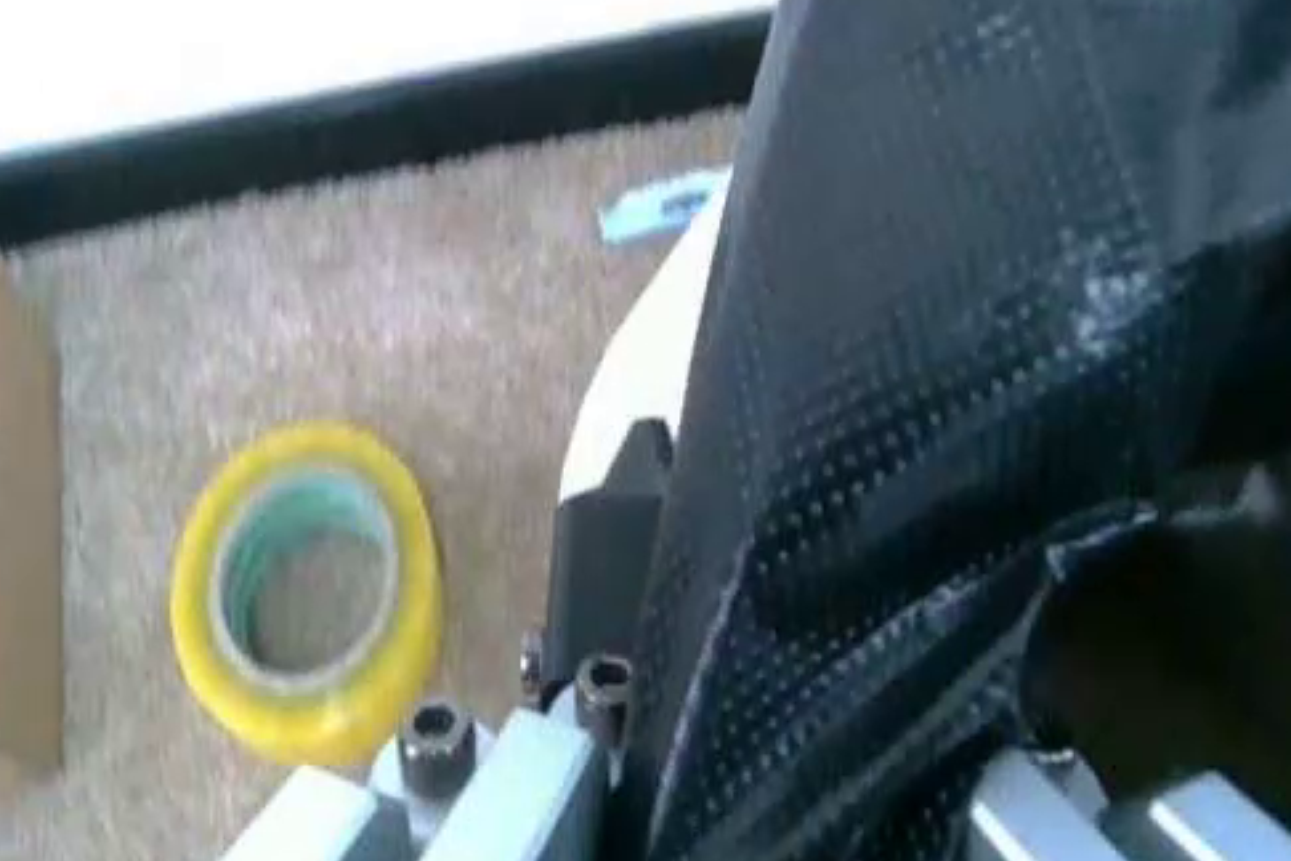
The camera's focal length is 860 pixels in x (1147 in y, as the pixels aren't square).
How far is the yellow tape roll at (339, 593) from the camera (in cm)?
39.1
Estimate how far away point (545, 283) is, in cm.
51.4
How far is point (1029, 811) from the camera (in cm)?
7.6
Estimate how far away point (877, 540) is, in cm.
7.6
